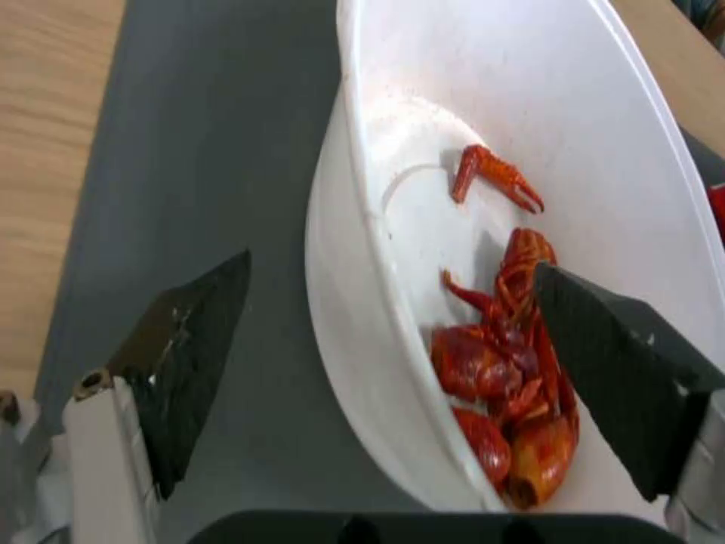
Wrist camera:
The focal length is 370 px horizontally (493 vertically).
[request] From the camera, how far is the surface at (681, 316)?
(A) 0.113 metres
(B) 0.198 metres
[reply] (B)
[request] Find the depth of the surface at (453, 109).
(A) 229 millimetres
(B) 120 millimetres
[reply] (A)
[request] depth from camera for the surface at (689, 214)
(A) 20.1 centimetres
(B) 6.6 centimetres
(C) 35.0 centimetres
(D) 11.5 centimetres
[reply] (A)
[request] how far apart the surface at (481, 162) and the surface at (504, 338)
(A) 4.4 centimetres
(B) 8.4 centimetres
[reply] (B)
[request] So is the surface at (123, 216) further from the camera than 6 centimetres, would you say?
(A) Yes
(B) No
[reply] (A)
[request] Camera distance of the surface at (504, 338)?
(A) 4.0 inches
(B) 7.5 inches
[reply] (B)
